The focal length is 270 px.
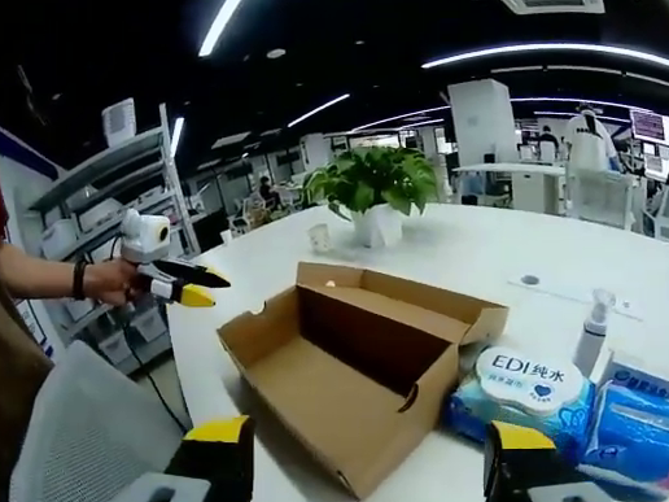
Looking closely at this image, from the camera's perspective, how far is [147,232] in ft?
1.072

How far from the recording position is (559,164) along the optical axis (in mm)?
3393

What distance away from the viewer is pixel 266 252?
1.079 m

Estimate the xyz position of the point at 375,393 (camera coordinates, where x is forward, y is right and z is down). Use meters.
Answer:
(0.290, 0.046, 0.168)

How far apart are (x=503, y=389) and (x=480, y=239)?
602 mm

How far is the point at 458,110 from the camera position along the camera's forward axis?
4.481 meters

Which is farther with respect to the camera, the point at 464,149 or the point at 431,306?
the point at 464,149

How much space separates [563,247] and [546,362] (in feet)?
1.759

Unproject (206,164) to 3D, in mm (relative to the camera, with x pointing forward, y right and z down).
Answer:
(5818, -3060, -2156)

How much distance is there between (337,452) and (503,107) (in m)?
5.734

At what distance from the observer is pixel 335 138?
6166 millimetres

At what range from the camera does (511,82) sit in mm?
4057

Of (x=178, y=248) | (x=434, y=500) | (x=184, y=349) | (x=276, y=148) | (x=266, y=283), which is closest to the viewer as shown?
(x=434, y=500)

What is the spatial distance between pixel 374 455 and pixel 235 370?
1.030 ft

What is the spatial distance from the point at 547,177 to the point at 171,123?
5.162m

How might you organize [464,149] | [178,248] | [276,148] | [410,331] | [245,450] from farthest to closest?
[276,148], [464,149], [178,248], [410,331], [245,450]

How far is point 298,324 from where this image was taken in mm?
448

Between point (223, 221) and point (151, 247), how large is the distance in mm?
2483

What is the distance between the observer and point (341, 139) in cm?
614.4

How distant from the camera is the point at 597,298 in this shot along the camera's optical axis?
0.566 feet

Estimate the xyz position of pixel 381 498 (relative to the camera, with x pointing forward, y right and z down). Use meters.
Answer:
(0.164, 0.035, 0.215)

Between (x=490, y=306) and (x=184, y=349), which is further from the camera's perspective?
(x=184, y=349)

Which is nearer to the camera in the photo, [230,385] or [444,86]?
[230,385]
